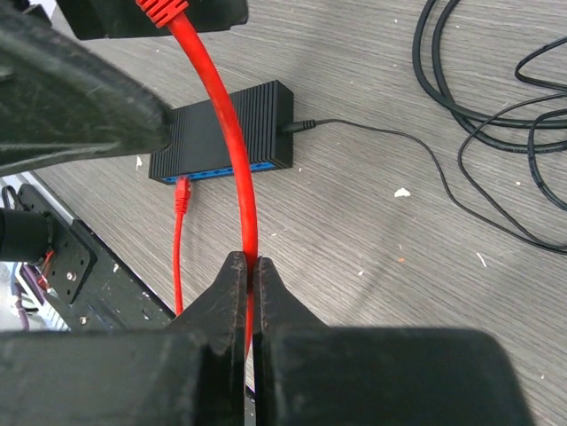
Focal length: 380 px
Prompt: Give me the depth of pixel (84, 320). Tell me briefly.
Response: About 40.6 cm from the camera.

Prompt: What's the camera's distance to pixel (317, 252)? Tell me briefly.
Response: Looks like 29.4 cm.

Prompt: 4 cm: is pixel (3, 159) farther than that from the camera? Reply YES or NO.
Response: YES

Prompt: Farther one, pixel (72, 325) or pixel (353, 119)? Tell me briefly.
Response: pixel (72, 325)

Prompt: Estimate depth: pixel (191, 281). Tell me briefly.
Response: 34.9 cm, roughly.

Prompt: Guess how far pixel (555, 404) is from the lens. Answer in a sentence.
Response: That's 21.5 cm.

Prompt: How long would a straight line from pixel (317, 252) to pixel (191, 281) be? Answer in a sentence.
Response: I'd say 12.8 cm.

